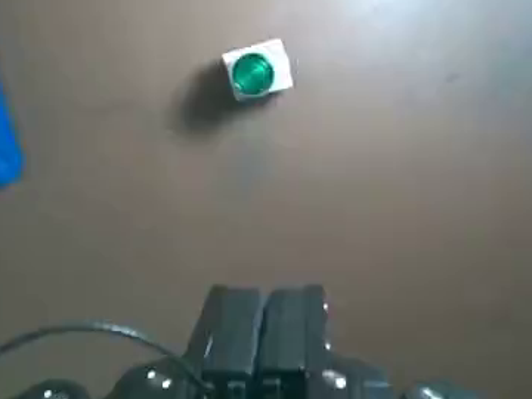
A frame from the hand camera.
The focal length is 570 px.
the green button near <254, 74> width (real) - 2.3 cm
